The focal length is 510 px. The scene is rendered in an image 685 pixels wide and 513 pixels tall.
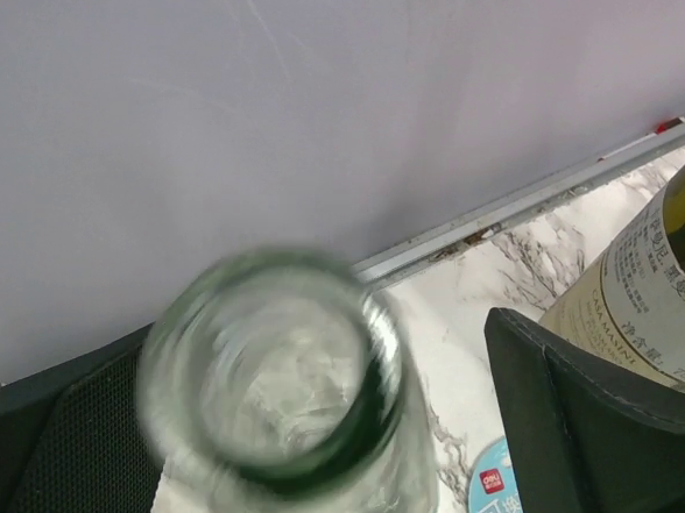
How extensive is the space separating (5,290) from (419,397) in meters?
0.23

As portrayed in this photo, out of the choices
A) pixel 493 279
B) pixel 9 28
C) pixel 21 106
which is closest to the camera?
pixel 9 28

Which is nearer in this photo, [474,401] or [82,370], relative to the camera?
[82,370]

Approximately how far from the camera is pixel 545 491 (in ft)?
0.34

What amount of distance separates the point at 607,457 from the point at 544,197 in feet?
1.12

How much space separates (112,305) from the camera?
0.940 ft

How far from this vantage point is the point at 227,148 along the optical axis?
0.759 feet

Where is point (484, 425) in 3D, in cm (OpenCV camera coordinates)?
(8.5, 10.1, 29.7)

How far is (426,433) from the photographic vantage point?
0.968 feet

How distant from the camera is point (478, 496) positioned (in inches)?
10.94

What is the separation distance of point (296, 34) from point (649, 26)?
0.25 meters

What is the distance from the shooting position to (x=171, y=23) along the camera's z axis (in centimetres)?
17.3

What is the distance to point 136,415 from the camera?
4.31 inches

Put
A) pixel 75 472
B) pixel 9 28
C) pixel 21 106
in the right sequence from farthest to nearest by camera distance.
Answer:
pixel 21 106 → pixel 9 28 → pixel 75 472

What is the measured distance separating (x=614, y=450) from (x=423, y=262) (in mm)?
287

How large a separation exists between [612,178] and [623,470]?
0.38 m

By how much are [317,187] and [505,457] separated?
189 millimetres

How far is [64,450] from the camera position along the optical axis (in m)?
0.08

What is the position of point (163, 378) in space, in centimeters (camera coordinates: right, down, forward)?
(-4.4, 3.0, 12.6)

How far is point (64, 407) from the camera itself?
8.4 cm

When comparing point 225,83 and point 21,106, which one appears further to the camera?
point 225,83

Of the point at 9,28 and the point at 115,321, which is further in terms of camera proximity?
the point at 115,321

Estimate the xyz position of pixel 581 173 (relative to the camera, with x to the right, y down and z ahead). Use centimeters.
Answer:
(19.7, -6.8, 40.4)
